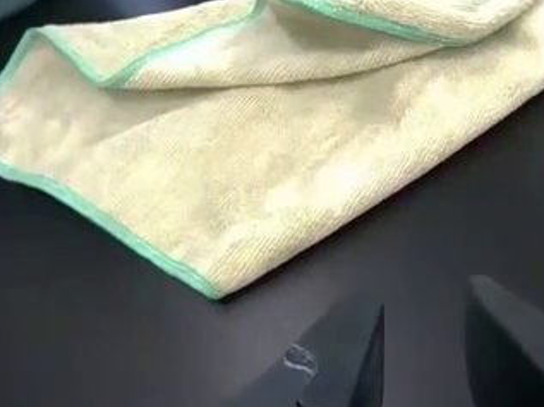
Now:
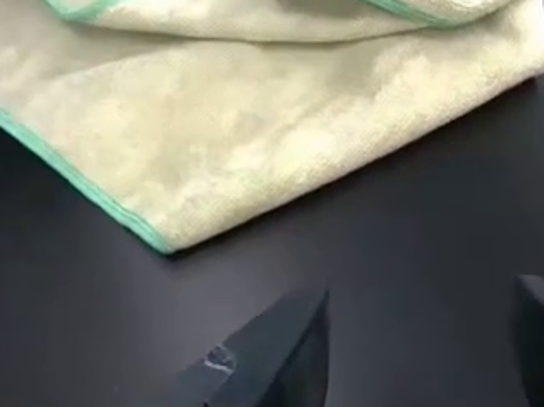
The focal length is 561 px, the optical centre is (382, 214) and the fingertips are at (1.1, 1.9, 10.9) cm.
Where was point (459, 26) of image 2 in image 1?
[474, 43]
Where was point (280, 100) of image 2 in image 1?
[309, 137]
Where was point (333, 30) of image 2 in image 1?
[351, 62]
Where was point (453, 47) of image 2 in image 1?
[471, 64]
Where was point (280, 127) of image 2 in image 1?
[312, 164]
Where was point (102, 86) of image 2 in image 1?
[141, 146]
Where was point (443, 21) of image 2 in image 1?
[458, 40]
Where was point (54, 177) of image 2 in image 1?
[106, 238]
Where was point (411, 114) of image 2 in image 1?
[437, 135]
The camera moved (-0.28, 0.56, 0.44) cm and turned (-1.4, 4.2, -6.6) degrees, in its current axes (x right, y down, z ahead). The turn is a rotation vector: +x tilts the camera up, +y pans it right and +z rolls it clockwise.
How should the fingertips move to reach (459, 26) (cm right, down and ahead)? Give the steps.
In image 1: (474, 43)
Lens distortion: small
Without the rotation = (474, 43) rotated by (1.4, -4.2, 6.6) degrees = (453, 39)
Parallax in y = 39 − 26 = 13 px
Pixels from centre = 39 − 214 = -175 px
Depth = (focal length × move down − pixels from centre × move ahead) ÷ parallax = (561 × 0.56 − (-175) × 0.44) ÷ 13 = (314.16 − (-77)) ÷ 13 = 391.16 ÷ 13 = 30.1 cm
Right of the camera = (x − centre x) × depth ÷ focal length = (459 − 382) × 30.1 ÷ 561 = 4.1 cm
Down from the camera = (y − centre y) × depth ÷ focal length = (26 − 214) × 30.1 ÷ 561 = -10.1 cm
From the fingertips = (right, down, depth) − fingertips = (4.1, -10.1, 30.1) − (1.1, 1.9, 10.9) = (3.0, -12.0, 19.2) cm
Would the fingertips close on that exact spot? no
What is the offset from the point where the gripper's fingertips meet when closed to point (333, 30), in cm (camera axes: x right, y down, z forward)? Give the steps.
In image 1: (351, 62)
Lens distortion: small, but there's too little parallax to triangulate reliably
Estimated depth ≈ 29.0 cm
Right of the camera = (x − centre x) × depth ÷ focal length = (333 − 382) × 29.0 ÷ 561 = -2.5 cm
Down from the camera = (y − centre y) × depth ÷ focal length = (30 − 214) × 29.0 ÷ 561 = -9.5 cm
From the fingertips = (right, down, depth) − fingertips = (-2.5, -9.5, 29.0) − (1.1, 1.9, 10.9) = (-3.6, -11.4, 18.1) cm
Would the fingertips close on that exact spot? no
